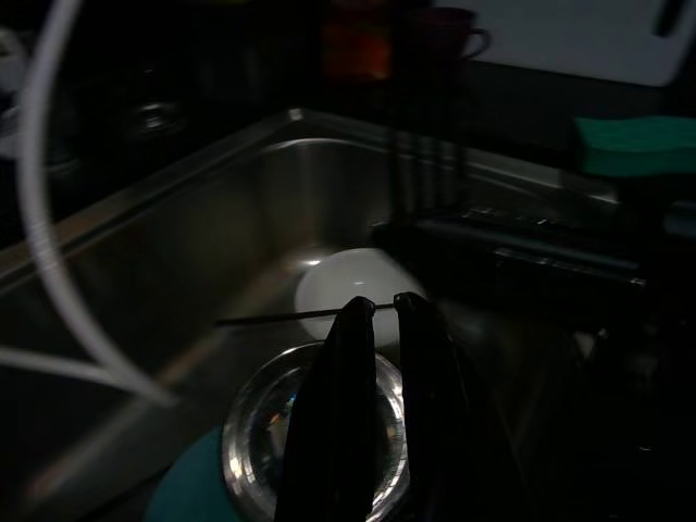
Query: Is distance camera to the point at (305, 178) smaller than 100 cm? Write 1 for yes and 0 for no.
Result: 1
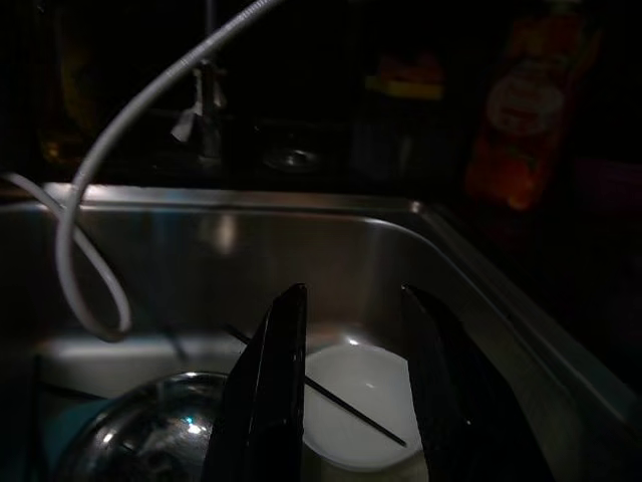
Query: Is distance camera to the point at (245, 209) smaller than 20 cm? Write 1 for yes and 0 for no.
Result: 0
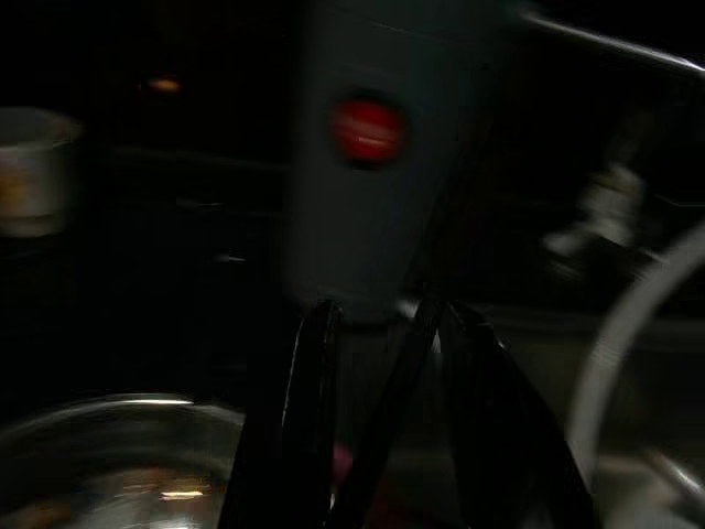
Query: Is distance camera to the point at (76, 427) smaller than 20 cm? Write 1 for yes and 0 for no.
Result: 0
